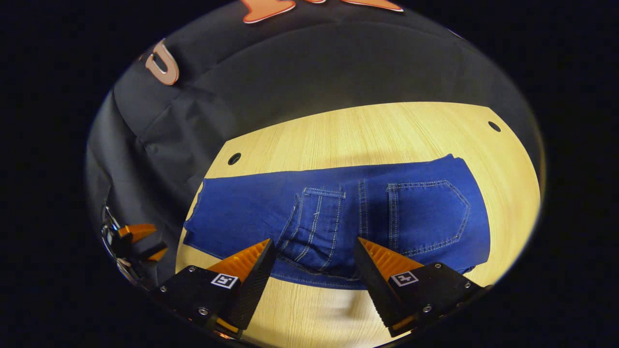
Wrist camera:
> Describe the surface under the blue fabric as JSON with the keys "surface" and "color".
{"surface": "wood-grain tabletop", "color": "light tan"}
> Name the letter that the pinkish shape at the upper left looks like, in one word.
U
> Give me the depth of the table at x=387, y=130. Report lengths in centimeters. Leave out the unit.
32.5
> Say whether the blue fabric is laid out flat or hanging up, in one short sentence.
The blue fabric is laid out mostly flat.
